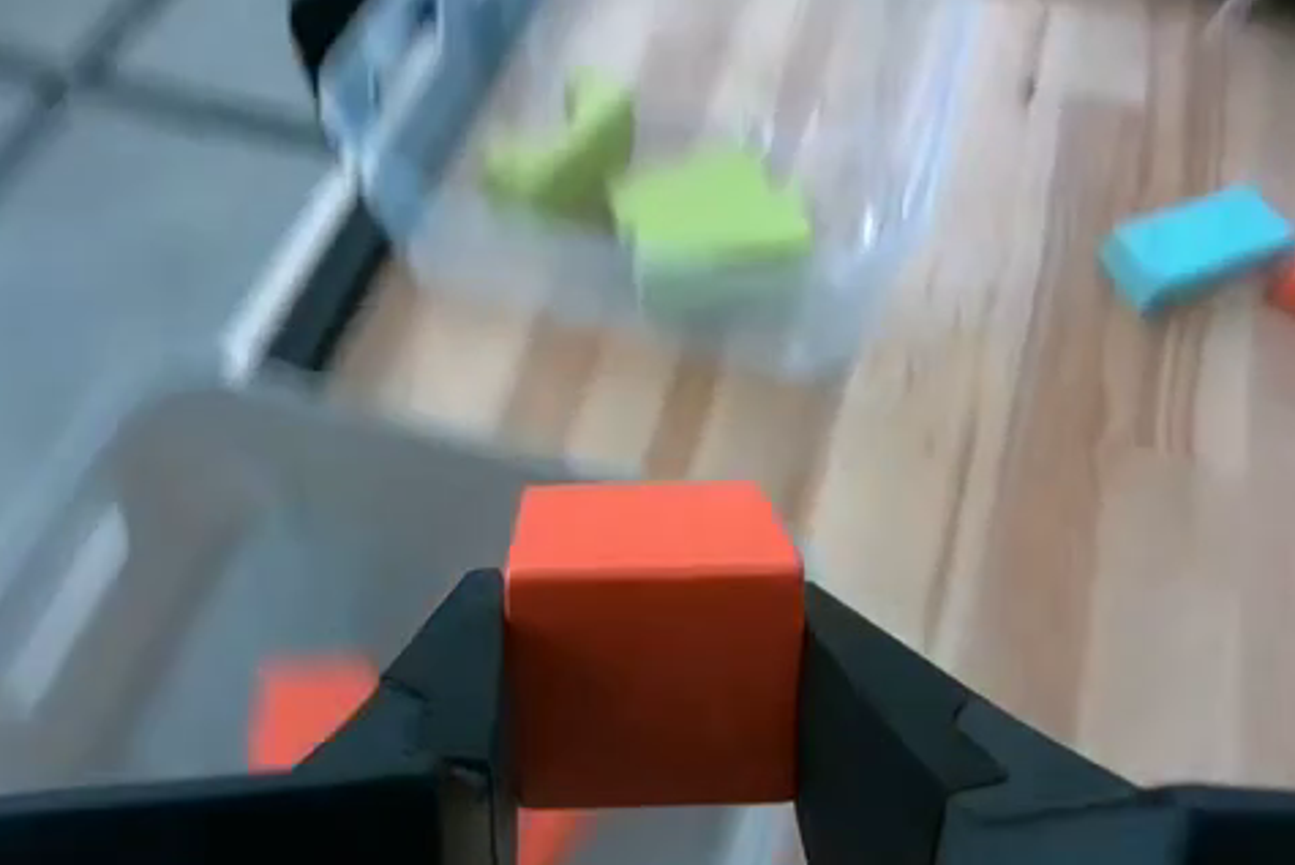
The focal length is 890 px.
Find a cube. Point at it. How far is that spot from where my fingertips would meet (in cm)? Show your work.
Where the fingertips would meet: pixel (685, 632), depth ≈ 11.0 cm
Cube: pixel (1211, 238), depth ≈ 31.9 cm
Forward = object depth − fingertip depth = 31.9 − 11.0 = 20.9 cm
Right of the fingertips ≈ 21.2 cm
Down from the fingertips ≈ -10.6 cm
Distance = √(forward² + right² + down²) = √(20.9² + 21.2² + (-10.6)²) = 31.6 cm
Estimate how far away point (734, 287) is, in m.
0.302
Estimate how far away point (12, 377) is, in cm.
133.2
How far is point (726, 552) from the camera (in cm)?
9.0
